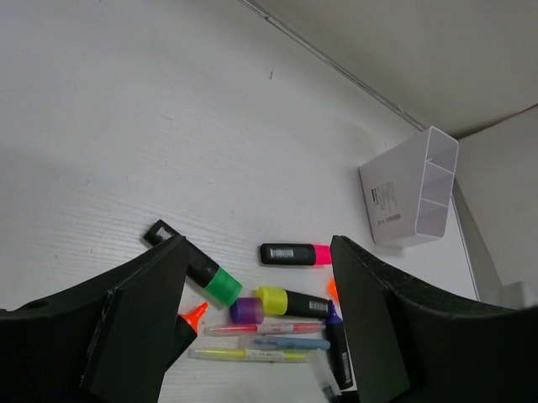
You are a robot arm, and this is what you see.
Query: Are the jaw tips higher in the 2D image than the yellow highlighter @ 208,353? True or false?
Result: True.
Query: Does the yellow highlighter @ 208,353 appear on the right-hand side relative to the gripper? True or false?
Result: False.
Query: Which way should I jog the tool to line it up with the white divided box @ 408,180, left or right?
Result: right
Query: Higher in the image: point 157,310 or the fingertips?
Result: The fingertips.
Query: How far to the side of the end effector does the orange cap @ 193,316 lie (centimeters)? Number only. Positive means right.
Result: -6.2
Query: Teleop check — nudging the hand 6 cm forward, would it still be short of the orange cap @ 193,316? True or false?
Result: False.
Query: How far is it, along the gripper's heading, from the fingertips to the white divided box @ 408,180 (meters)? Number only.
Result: 0.250
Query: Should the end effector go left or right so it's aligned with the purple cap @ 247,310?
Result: left
